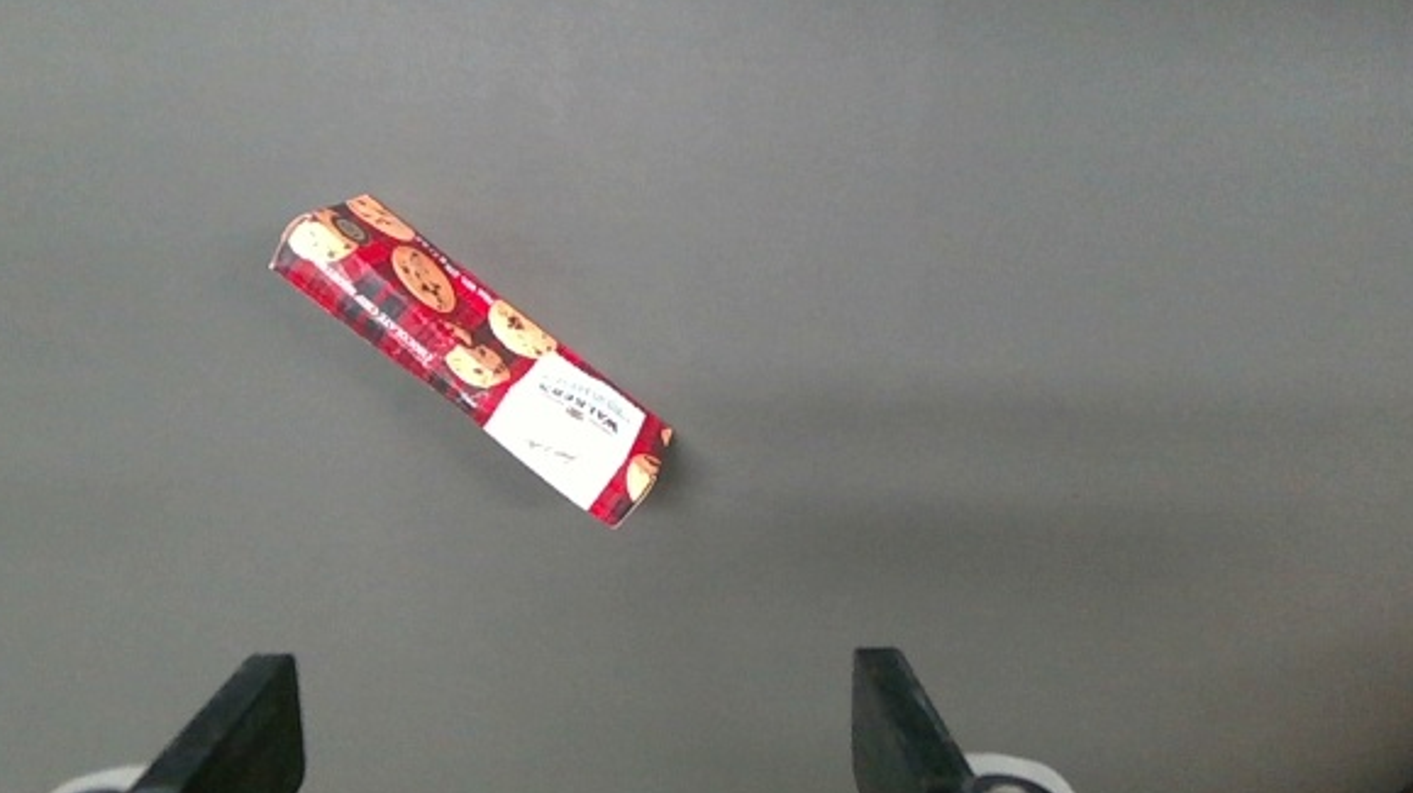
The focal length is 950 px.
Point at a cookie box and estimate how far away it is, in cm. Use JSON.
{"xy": [352, 254], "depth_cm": 50.6}
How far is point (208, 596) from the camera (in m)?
0.606
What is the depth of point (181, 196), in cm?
55.2
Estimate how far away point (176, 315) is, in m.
0.566
